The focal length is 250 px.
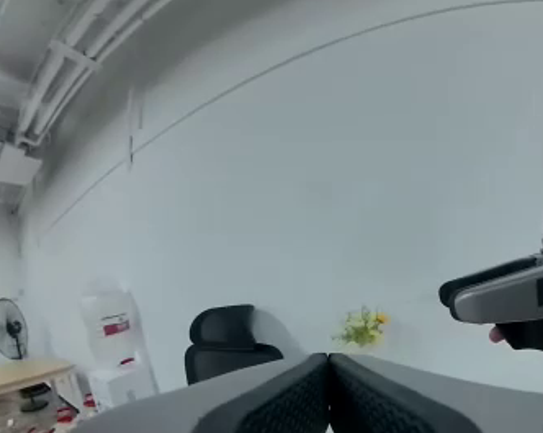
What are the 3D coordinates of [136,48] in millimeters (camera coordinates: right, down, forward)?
(-1190, -1401, 1841)

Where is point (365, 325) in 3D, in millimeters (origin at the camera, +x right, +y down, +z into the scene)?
(255, 311, 615)

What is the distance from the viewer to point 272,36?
111.1cm

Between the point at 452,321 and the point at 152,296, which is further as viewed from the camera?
the point at 152,296

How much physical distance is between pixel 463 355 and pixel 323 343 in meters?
0.486

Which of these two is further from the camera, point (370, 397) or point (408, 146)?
point (408, 146)

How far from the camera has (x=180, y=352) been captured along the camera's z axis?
3.864ft

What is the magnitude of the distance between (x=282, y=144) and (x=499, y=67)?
2.941ft

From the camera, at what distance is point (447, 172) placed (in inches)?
25.86

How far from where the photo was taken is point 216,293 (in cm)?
107.2

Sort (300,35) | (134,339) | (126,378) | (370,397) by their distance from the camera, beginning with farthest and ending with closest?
1. (134,339)
2. (126,378)
3. (300,35)
4. (370,397)

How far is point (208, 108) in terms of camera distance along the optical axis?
4.052ft

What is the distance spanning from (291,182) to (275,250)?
0.882ft

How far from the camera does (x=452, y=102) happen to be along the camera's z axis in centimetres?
66.9

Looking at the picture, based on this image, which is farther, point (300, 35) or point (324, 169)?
point (300, 35)

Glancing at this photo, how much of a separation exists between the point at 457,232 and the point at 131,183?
1.717 metres

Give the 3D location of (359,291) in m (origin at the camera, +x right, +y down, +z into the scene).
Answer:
(0.285, 0.253, 0.758)

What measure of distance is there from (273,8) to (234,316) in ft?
5.017

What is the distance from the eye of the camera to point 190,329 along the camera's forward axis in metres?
0.986

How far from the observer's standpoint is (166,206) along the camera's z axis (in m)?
1.303

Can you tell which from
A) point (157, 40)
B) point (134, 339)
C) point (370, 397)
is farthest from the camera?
point (157, 40)

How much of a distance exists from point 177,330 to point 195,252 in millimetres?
431

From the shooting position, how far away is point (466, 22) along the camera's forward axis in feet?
2.159
